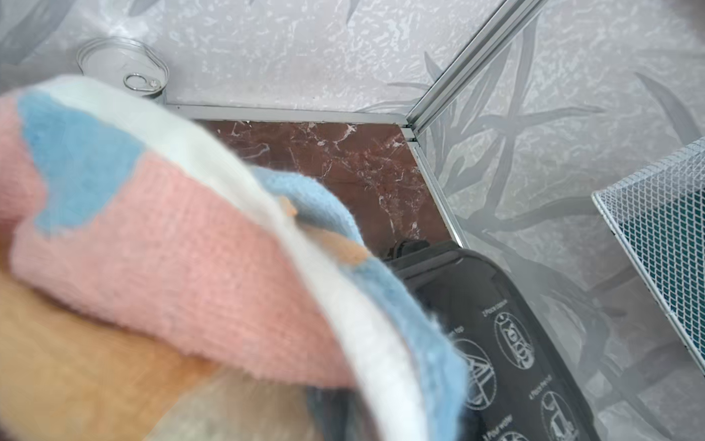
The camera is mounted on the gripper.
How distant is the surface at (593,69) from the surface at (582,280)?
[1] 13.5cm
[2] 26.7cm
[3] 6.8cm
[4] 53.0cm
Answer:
[2] 26.7cm
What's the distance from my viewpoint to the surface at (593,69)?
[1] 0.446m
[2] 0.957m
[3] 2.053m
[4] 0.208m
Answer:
[1] 0.446m
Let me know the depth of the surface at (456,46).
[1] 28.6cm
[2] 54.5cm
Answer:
[2] 54.5cm
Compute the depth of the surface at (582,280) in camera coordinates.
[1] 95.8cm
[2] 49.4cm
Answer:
[2] 49.4cm
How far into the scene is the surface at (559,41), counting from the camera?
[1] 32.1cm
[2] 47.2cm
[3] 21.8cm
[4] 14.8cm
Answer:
[2] 47.2cm
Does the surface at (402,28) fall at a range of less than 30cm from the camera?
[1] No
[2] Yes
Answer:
[1] No
